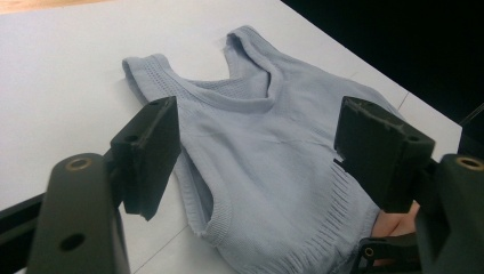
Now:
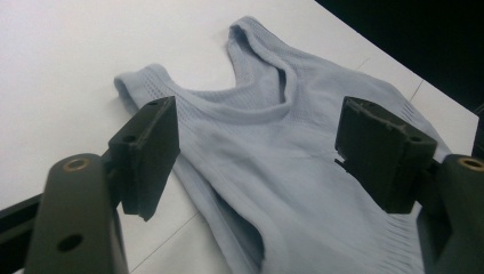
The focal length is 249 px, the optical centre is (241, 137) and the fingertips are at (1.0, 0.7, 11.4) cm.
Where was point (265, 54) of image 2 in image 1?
[258, 58]
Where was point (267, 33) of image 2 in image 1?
[262, 41]
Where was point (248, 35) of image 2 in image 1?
[243, 42]
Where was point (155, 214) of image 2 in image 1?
[157, 213]
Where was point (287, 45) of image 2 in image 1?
[279, 51]
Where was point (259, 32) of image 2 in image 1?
[255, 40]
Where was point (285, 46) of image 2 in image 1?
[277, 52]
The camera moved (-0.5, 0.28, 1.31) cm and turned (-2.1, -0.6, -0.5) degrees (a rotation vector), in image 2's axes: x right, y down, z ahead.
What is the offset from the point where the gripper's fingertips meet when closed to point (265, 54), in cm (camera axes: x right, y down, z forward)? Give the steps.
Match in image 1: (258, 58)
Lens distortion: small
Corrected for the turn = (258, 58) rotated by (2.1, 0.6, 0.5) degrees = (262, 48)
Parallax in y = 48 − 54 = -6 px, too small to triangulate
Depth by eye ≈ 31.4 cm
Right of the camera = (x − centre x) × depth ÷ focal length = (265 − 241) × 31.4 ÷ 249 = 3.0 cm
Down from the camera = (y − centre y) × depth ÷ focal length = (54 − 137) × 31.4 ÷ 249 = -10.5 cm
Offset = (right, down, depth) − fingertips = (3.0, -10.5, 31.4) − (1.0, 0.7, 11.4) = (2.0, -11.2, 20.0) cm
Between the fingers? no
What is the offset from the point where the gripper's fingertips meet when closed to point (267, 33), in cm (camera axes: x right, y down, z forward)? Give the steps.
Match in image 1: (262, 41)
Lens distortion: small
Corrected for the turn = (262, 41) rotated by (2.1, 0.6, 0.5) degrees = (266, 30)
Parallax in y = 30 − 33 = -3 px, too small to triangulate
Depth by eye ≈ 33.5 cm
Right of the camera = (x − centre x) × depth ÷ focal length = (267 − 241) × 33.5 ÷ 249 = 3.5 cm
Down from the camera = (y − centre y) × depth ÷ focal length = (33 − 137) × 33.5 ÷ 249 = -14.0 cm
Offset = (right, down, depth) − fingertips = (3.5, -14.0, 33.5) − (1.0, 0.7, 11.4) = (2.5, -14.7, 22.1) cm
Between the fingers? no
